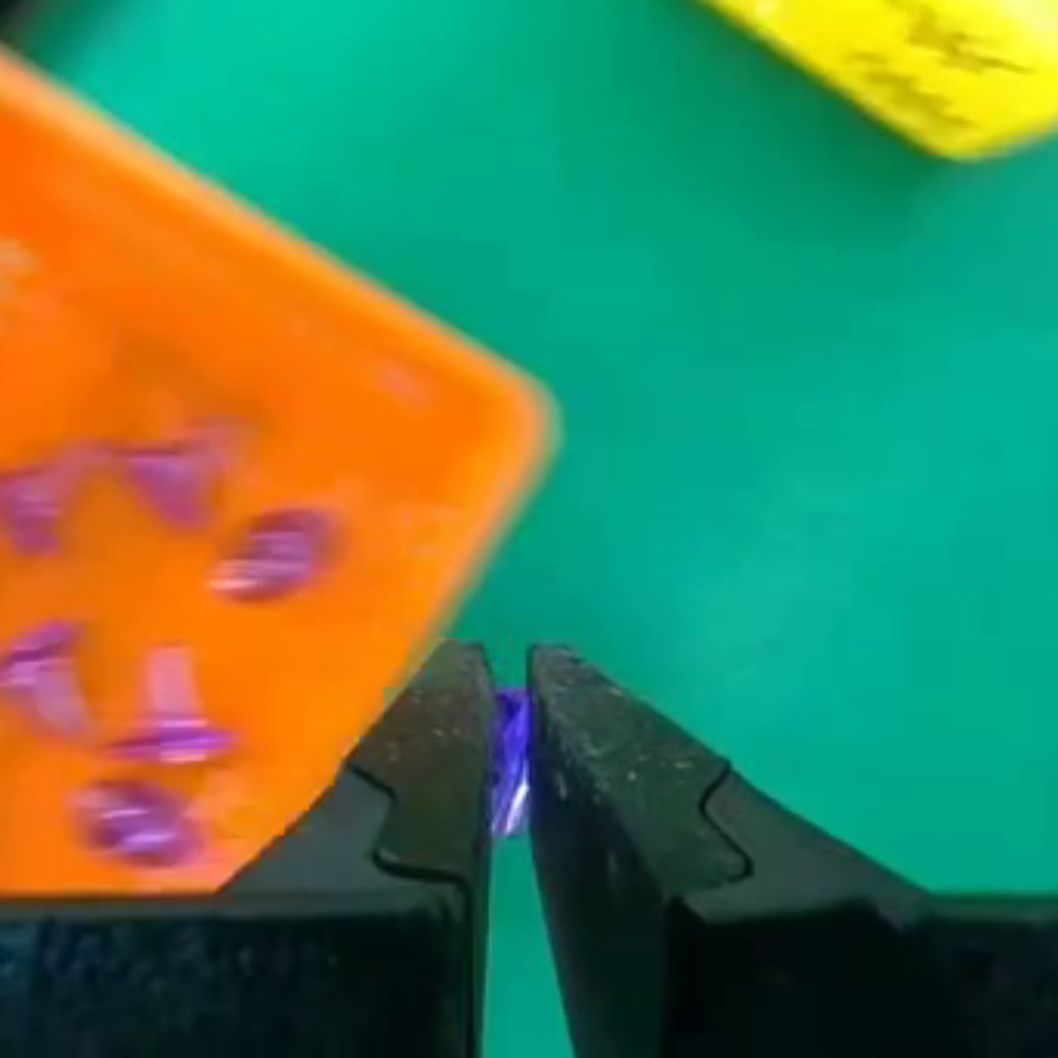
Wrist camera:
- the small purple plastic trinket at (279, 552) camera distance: 193 mm.
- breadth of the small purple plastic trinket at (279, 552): 21 mm.
